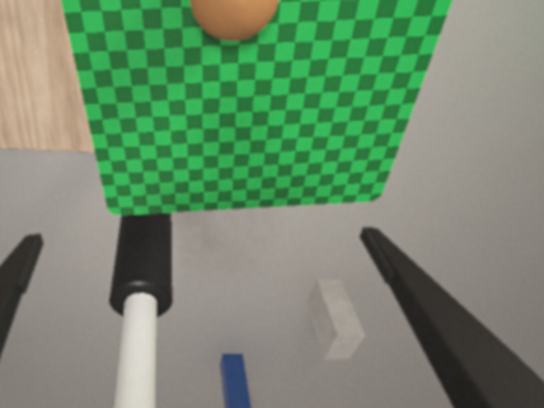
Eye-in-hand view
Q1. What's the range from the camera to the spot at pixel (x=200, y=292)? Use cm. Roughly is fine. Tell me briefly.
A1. Maybe 198 centimeters.

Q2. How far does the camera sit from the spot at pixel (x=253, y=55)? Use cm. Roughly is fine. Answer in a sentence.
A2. The spot at pixel (x=253, y=55) sits about 35 centimeters away.

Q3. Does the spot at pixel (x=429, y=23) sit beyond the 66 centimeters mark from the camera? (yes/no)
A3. No

